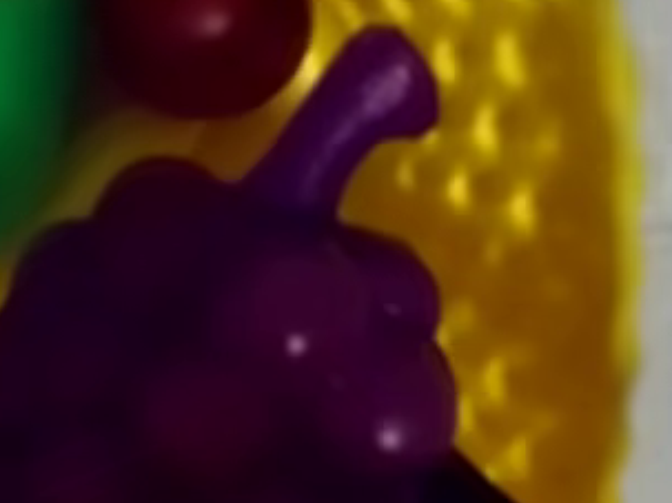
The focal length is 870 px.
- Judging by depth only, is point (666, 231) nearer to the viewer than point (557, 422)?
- no
